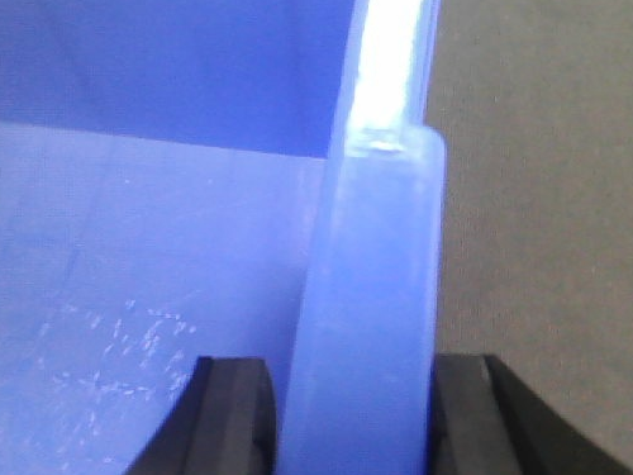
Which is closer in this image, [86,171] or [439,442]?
[439,442]

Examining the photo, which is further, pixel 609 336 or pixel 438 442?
pixel 609 336

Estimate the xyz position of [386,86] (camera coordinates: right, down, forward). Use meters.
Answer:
(0.014, -0.031, 0.126)

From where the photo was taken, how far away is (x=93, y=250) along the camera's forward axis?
298 mm

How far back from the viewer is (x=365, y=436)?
0.100 meters

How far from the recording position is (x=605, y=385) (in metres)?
0.421

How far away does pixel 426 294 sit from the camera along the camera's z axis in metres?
0.107

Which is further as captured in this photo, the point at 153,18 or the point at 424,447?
the point at 153,18

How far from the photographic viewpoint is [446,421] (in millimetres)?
95

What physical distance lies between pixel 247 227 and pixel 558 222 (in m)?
0.295

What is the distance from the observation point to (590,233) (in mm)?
486

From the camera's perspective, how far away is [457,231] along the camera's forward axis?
1.545 feet

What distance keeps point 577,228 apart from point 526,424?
0.438m

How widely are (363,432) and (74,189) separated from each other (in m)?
0.252

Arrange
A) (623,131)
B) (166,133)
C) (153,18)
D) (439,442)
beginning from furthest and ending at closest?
(623,131)
(166,133)
(153,18)
(439,442)

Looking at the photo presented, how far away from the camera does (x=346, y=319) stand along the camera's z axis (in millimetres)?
106

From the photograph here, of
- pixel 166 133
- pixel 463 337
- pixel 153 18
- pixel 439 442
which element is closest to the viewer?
pixel 439 442

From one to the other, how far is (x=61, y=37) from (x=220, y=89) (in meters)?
0.067

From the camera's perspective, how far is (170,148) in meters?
0.319

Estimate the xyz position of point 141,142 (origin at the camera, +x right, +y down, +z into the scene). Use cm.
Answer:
(-8.9, -4.8, 32.0)

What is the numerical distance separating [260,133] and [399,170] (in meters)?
0.196

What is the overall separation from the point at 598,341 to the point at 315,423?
393mm

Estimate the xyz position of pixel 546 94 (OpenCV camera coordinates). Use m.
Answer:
(0.210, -0.131, 0.566)
